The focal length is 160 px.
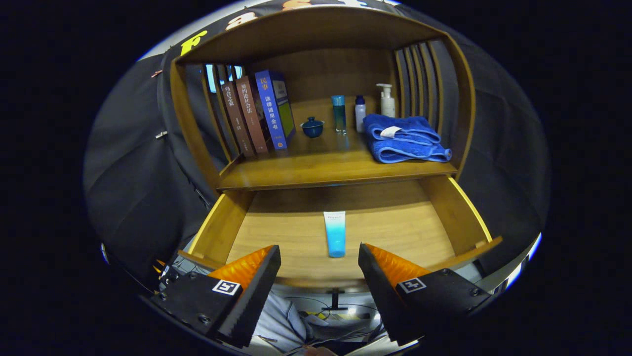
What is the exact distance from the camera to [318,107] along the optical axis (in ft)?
1.677

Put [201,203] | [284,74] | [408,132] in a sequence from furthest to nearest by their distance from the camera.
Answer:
1. [201,203]
2. [284,74]
3. [408,132]

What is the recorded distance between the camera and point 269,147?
44.8 cm

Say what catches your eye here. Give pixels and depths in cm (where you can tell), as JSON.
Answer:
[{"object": "countertop", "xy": [321, 166], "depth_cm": 33.2}, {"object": "open drawer", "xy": [464, 212]}]

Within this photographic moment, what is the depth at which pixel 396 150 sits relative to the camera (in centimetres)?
28.0

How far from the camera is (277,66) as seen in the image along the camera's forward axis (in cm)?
40.1

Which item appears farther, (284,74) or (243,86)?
(284,74)

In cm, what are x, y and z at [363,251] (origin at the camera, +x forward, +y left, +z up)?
(13.0, -4.0, -6.9)

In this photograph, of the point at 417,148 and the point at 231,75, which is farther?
the point at 231,75

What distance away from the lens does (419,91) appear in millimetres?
305

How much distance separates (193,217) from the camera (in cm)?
107.0

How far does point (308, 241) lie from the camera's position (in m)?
0.308

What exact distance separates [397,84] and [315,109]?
32.1 centimetres

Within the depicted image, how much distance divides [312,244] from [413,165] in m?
0.271

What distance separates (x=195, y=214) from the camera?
1.104 m

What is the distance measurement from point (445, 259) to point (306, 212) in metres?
0.336

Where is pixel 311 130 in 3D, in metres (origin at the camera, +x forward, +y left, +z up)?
(0.454, 0.024, 0.183)

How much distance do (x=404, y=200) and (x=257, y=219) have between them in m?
0.364
